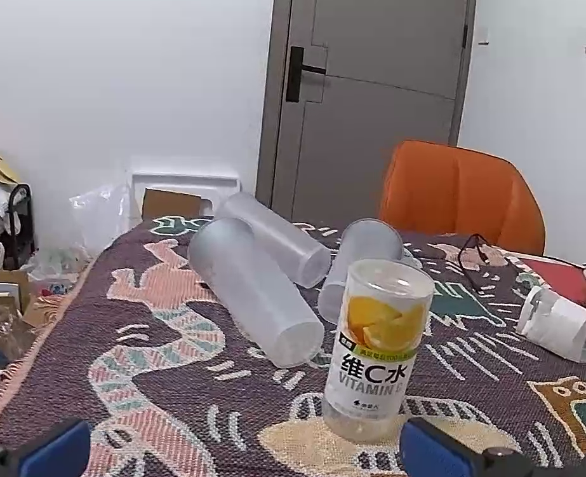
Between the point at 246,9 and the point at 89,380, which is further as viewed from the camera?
the point at 246,9

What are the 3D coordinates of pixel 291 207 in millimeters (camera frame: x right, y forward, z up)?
(-5, 2041, 133)

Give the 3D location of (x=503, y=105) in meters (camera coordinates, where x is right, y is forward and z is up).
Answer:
(0.821, 1.674, 0.539)

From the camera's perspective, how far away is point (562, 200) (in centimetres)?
133.1

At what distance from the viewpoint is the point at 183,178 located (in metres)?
1.948

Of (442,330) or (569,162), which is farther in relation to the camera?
(569,162)

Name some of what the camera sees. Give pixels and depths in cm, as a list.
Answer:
- white-wrapped cup (557, 320): 48.6 cm
- orange chair (462, 196): 113.6 cm
- rack (26, 221): 181.5 cm
- patterned tablecloth (157, 394): 34.9 cm

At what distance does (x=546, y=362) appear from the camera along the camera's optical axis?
0.472 meters

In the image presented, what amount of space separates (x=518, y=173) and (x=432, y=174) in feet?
0.883

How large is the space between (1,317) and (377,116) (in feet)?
5.308

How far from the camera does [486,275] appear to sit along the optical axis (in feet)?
2.336

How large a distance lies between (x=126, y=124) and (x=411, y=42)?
1.247 metres

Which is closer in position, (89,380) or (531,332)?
(89,380)

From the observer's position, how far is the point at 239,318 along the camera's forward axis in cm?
45.3

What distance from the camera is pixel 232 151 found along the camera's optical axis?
1948mm

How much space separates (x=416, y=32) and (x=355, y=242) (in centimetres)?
165.1

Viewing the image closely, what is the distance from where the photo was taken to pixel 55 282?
1.612 meters

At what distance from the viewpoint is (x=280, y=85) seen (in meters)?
1.866
